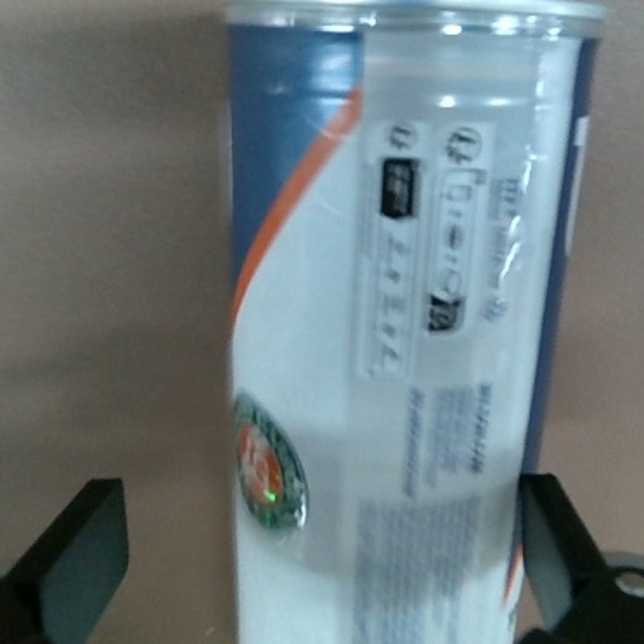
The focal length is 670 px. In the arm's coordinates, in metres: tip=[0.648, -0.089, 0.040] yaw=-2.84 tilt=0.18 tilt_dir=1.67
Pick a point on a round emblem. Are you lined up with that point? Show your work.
Round emblem: pixel (269, 464)
Where the gripper would land: (323, 487)
Error right in the image ≈ -0.009 m
Error up in the image ≈ 0.019 m
Image right, in the arm's axes = (cos(yaw), sin(yaw)) = (cos(-2.84), sin(-2.84)) = (-0.955, -0.297)
Image up, in the arm's axes = (-sin(yaw), cos(yaw)) = (0.297, -0.955)
Move = error right × image right + error up × image up = -0.009 × (-0.955, -0.297) + 0.019 × (0.297, -0.955) = (0.014, -0.015) m
New position = tip + move = (0.648, -0.089) + (0.014, -0.015) = (0.662, -0.104) m
Distance to move = √(0.014² + (-0.015)²) = 0.021 m
Lined up (within 0.02 m)? 0.021 ≥ 0.02, so no
